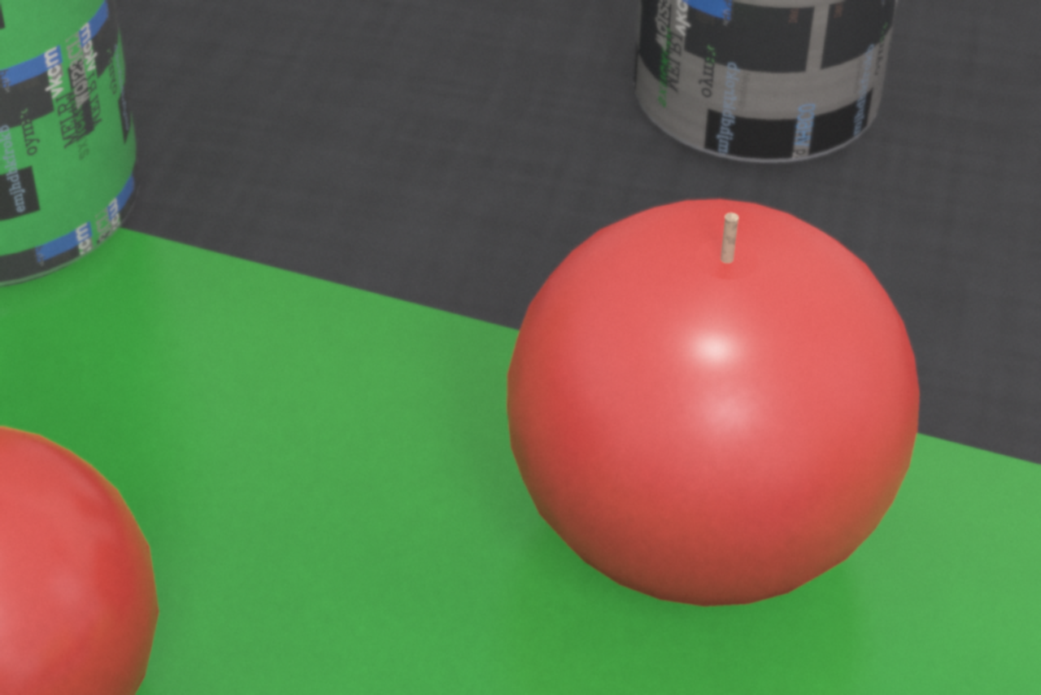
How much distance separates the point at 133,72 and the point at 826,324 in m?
0.25

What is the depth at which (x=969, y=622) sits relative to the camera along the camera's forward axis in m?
0.41

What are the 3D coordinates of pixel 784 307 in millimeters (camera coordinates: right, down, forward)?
(49, -7, 371)

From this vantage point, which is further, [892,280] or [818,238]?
[892,280]

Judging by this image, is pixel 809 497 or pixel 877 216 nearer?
pixel 809 497

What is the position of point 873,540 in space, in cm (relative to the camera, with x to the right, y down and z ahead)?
(7.5, 4.1, 42.8)

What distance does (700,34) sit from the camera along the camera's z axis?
1.631 feet

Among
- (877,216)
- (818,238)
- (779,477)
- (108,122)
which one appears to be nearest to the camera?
(779,477)

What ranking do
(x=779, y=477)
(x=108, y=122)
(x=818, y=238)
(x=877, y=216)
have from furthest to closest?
(x=877, y=216) → (x=108, y=122) → (x=818, y=238) → (x=779, y=477)

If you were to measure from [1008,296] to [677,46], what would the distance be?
4.03 inches

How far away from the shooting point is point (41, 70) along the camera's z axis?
0.45 metres

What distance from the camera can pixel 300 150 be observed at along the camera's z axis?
524 millimetres

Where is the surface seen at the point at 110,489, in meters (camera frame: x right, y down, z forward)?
(-0.076, 0.026, 0.371)

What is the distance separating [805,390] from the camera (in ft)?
1.20

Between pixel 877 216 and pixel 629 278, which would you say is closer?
pixel 629 278

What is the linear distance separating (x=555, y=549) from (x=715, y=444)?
0.07 metres

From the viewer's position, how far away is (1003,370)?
1.535ft

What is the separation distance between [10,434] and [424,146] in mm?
186

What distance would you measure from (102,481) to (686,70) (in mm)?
204

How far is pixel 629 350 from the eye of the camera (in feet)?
1.21

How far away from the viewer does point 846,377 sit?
14.60 inches

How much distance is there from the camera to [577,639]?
16.05 inches

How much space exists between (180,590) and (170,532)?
0.02m
